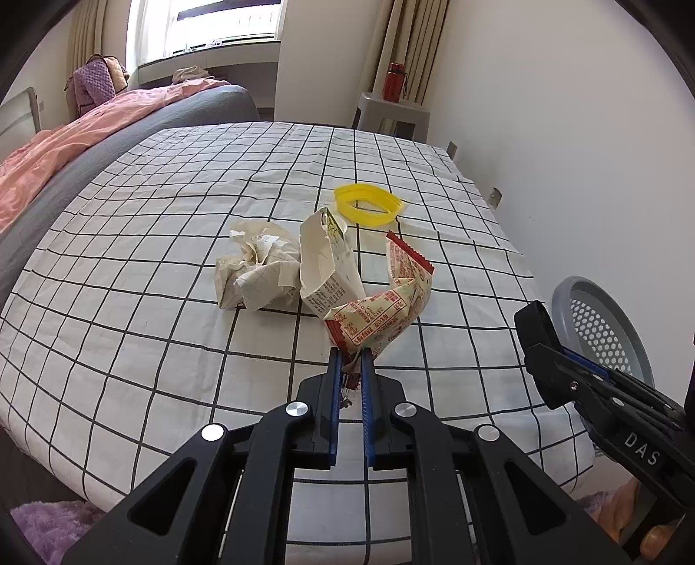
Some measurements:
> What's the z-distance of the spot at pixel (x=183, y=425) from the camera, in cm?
12.6
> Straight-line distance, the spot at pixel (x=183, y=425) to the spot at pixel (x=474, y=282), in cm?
27.6
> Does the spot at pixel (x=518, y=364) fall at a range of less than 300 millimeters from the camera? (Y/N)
Y
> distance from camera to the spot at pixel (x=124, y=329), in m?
0.155
